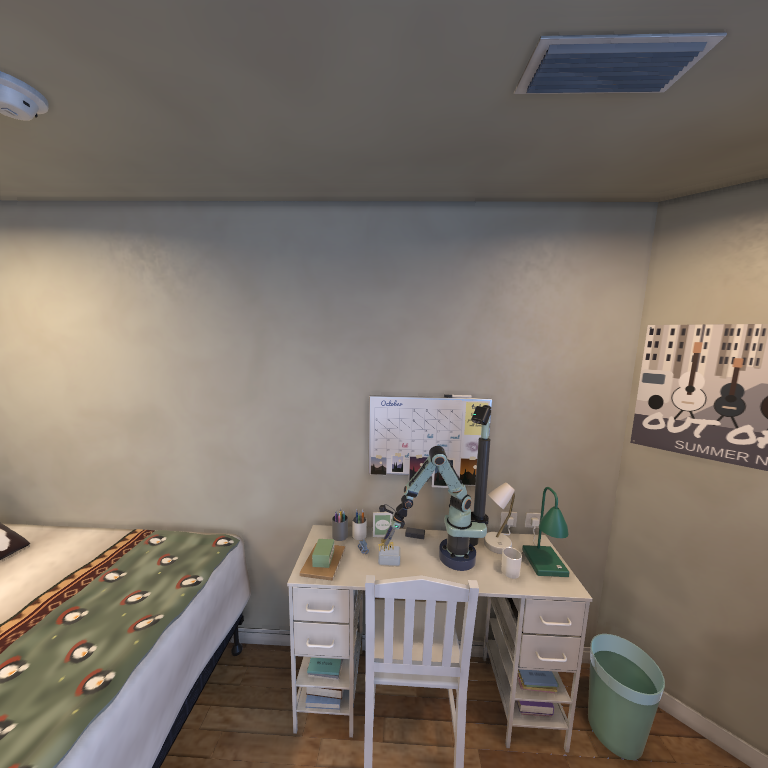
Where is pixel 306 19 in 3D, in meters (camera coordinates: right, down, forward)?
(-0.154, -0.724, 0.614)

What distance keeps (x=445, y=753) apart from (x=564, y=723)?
1.792ft

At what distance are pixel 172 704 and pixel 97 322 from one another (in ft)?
5.64

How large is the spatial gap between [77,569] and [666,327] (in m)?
2.91

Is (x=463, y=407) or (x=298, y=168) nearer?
(x=298, y=168)

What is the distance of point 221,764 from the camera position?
132.1cm

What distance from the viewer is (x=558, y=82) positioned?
737 mm

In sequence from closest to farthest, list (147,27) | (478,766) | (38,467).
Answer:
1. (147,27)
2. (478,766)
3. (38,467)

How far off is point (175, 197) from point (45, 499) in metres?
1.83

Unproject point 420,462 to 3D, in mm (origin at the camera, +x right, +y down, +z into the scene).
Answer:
(190, 409, 1613)

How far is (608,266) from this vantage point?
1443 mm

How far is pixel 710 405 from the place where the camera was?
1.33 metres

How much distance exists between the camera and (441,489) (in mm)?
1649

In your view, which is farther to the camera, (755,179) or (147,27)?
(755,179)

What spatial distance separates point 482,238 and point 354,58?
91.8 centimetres

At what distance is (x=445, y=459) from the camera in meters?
1.27

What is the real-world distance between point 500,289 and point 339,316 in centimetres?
78.8

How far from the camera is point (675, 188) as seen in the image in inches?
49.90

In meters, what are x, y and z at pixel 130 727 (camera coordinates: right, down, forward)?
(-0.811, 1.098, 0.989)

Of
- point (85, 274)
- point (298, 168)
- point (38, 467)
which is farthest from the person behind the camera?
point (38, 467)

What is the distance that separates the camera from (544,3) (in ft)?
1.89

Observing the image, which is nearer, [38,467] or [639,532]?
[639,532]

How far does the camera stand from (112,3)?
23.28 inches
